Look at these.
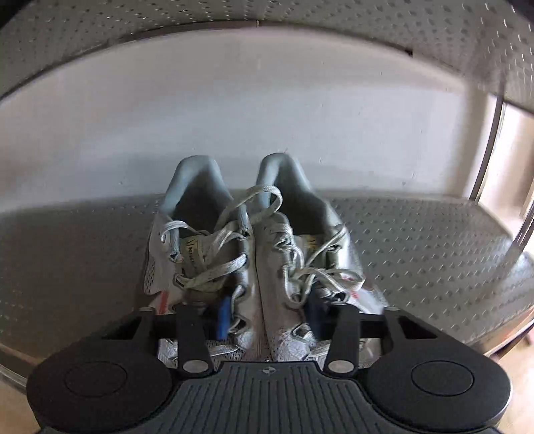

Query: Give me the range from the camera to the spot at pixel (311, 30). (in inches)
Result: 9.6
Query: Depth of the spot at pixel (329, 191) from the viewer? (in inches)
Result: 15.9
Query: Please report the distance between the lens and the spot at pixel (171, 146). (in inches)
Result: 12.5
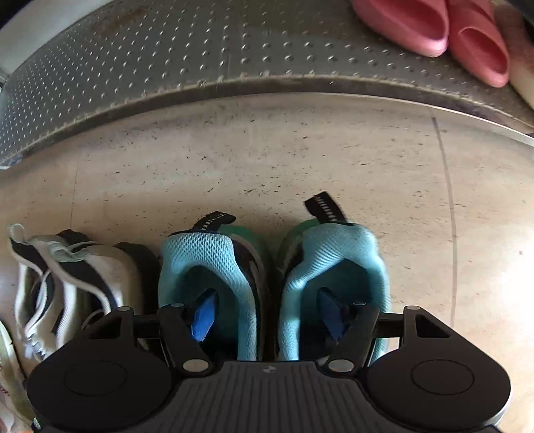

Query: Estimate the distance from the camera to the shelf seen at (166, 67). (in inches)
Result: 8.3
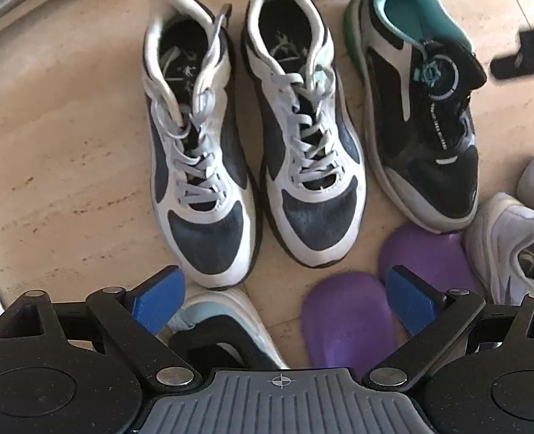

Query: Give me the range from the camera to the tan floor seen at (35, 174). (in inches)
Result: 13.4
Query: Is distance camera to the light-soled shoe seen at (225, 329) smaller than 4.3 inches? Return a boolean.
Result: false
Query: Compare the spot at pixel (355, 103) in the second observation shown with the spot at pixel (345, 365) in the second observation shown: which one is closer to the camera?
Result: spot at pixel (345, 365) in the second observation shown
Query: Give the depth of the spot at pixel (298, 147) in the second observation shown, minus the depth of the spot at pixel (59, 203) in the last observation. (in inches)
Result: -3.6
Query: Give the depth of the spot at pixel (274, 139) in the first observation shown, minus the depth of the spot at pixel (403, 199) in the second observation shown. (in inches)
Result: 3.6
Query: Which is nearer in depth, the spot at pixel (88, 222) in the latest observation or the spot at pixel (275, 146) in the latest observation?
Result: spot at pixel (275, 146) in the latest observation
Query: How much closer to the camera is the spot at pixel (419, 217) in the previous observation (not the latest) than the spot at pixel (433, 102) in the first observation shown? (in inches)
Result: 2.9
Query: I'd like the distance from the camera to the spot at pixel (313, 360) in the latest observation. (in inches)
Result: 12.9
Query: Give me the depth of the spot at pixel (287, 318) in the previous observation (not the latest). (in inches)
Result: 5.5
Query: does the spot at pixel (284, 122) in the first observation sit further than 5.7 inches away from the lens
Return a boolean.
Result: true
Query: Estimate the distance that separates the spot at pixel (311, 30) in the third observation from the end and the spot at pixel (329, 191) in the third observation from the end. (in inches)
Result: 10.2
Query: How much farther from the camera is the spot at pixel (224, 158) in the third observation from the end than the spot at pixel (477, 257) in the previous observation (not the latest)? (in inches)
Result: 4.3
